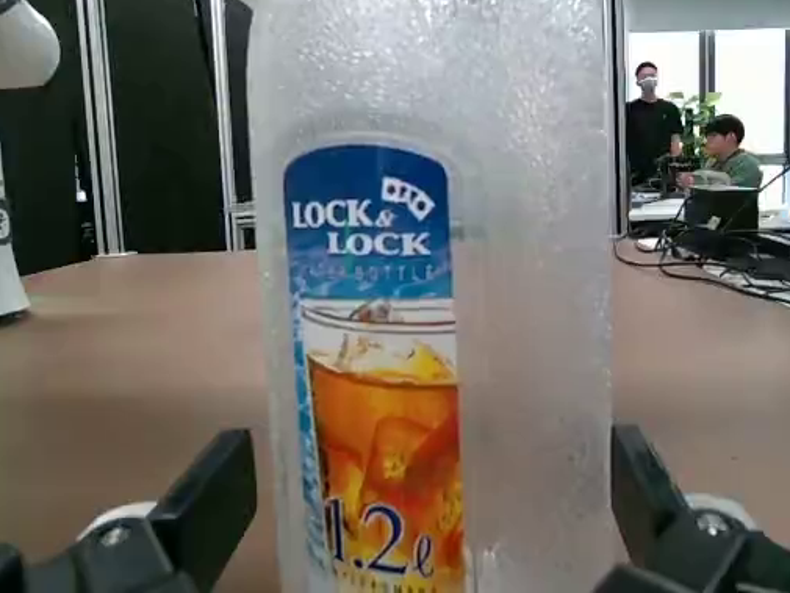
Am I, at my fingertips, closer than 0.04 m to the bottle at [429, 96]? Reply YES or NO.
NO.

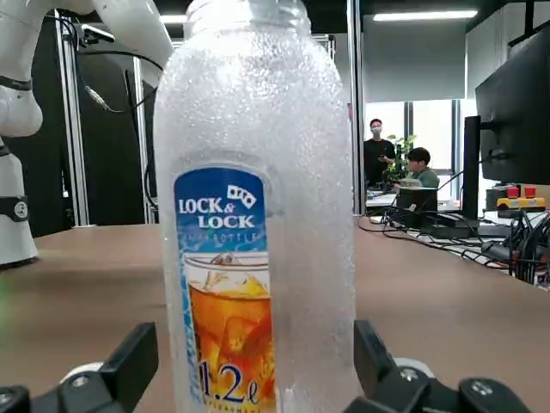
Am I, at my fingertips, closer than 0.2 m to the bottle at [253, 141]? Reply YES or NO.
YES.

